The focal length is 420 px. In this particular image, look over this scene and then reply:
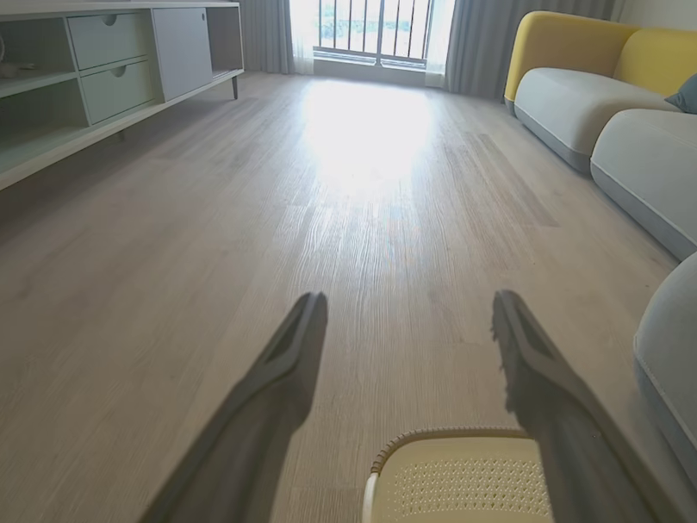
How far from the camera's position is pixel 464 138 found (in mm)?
2079

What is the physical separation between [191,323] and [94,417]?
22.6 cm

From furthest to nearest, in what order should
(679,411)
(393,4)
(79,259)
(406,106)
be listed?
(393,4) → (406,106) → (79,259) → (679,411)

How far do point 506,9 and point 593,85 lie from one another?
1.629m

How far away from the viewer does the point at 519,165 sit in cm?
176.7

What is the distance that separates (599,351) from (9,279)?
1.234 m

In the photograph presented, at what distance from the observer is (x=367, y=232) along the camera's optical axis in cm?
119.9

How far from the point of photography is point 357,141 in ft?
6.277

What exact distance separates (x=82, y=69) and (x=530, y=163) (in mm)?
1621

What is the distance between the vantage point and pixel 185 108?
223.1 cm

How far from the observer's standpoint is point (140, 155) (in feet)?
5.354

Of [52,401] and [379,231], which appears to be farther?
[379,231]

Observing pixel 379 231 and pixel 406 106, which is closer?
pixel 379 231

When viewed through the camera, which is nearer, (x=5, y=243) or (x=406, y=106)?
(x=5, y=243)

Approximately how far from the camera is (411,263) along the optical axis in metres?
1.068

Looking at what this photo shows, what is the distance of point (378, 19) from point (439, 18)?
0.468 m

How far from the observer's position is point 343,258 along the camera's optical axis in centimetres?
107.5

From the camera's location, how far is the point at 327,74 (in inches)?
129.98

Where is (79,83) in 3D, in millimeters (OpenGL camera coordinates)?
(-685, 460, -1179)

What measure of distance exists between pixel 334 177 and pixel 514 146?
3.431ft

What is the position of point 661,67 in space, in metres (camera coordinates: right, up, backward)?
(1.556, 0.981, -1.841)

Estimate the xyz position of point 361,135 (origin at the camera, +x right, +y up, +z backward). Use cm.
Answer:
(6.2, 60.0, -201.6)

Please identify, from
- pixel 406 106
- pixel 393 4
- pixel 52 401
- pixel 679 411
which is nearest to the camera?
pixel 679 411
